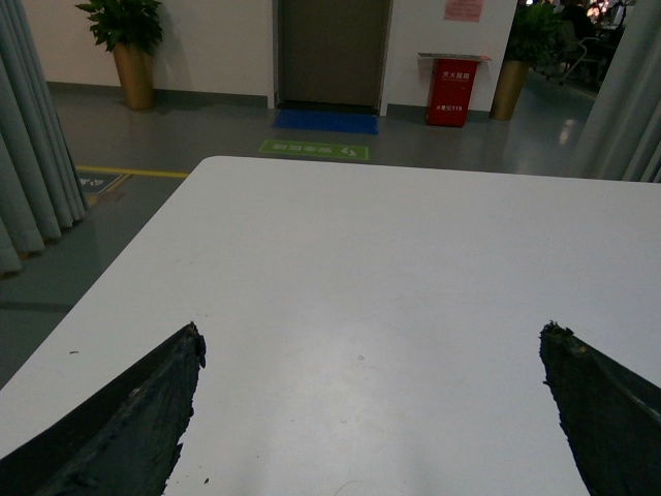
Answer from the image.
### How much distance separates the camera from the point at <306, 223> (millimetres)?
~528 mm

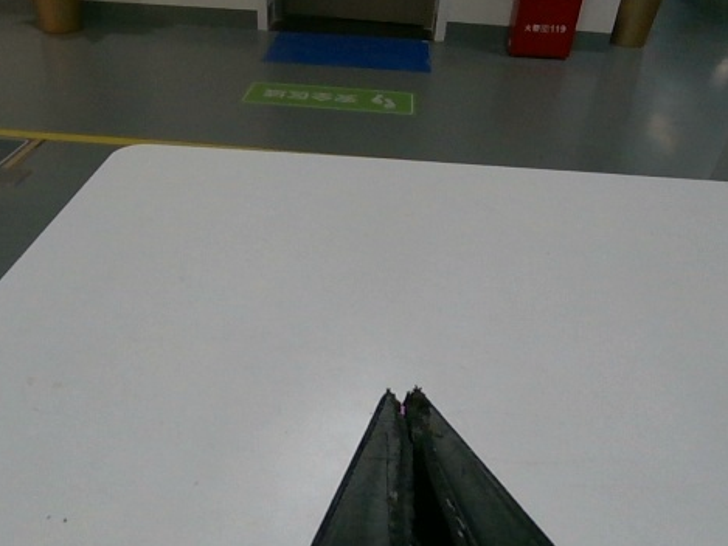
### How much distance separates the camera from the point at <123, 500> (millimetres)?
~281 mm

